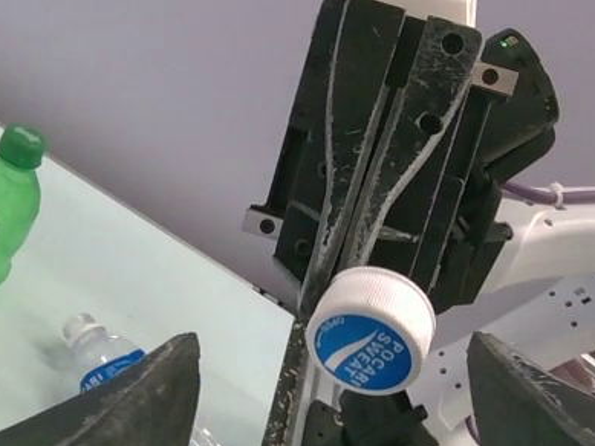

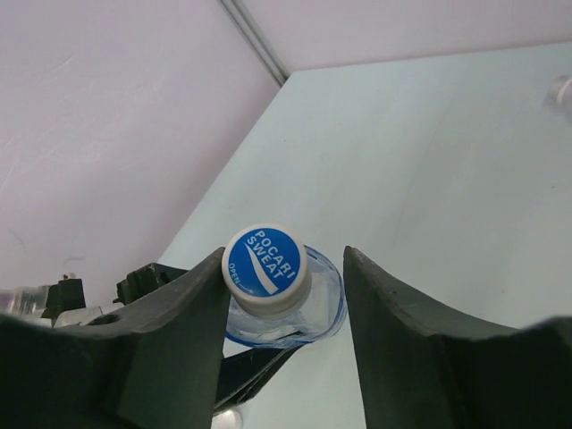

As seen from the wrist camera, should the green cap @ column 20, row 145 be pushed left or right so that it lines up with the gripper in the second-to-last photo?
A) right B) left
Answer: A)
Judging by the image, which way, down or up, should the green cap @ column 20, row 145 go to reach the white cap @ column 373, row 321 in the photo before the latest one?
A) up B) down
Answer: B)
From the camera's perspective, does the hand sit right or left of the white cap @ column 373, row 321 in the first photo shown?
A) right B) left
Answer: B)
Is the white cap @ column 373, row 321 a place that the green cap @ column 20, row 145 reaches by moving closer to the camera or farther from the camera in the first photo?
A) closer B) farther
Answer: A)
